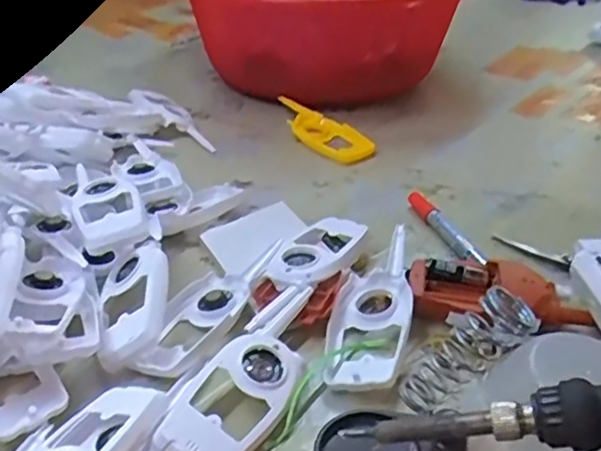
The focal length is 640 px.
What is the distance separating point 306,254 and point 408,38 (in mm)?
436

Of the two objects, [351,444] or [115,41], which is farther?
[115,41]

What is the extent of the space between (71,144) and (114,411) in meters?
0.356

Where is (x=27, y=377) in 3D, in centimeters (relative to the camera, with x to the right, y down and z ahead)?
(-18.7, 10.4, 44.0)

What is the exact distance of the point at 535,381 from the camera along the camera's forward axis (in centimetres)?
40.1

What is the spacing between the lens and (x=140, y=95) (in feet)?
2.712

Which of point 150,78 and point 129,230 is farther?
point 150,78

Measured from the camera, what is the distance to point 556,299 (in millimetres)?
485

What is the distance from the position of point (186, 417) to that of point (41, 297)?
5.99 inches

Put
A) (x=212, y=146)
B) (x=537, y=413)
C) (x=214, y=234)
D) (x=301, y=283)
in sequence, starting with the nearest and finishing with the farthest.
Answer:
1. (x=537, y=413)
2. (x=301, y=283)
3. (x=214, y=234)
4. (x=212, y=146)

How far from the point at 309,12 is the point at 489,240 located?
1.214 ft

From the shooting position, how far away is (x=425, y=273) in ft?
1.653

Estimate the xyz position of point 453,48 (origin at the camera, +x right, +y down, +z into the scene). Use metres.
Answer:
(0.229, -0.265, 0.962)

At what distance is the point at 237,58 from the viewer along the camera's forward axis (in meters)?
0.879

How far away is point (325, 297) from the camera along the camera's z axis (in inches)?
19.46

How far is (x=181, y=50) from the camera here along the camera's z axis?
1.093 m

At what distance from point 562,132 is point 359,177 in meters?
0.297

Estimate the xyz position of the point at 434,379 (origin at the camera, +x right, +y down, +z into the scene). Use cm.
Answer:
(9.3, 10.7, 44.6)

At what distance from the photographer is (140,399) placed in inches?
15.67

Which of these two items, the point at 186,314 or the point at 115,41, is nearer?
the point at 186,314

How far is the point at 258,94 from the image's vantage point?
887mm

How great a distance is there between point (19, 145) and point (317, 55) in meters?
0.387

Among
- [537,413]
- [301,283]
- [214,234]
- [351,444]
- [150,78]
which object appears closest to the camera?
[537,413]
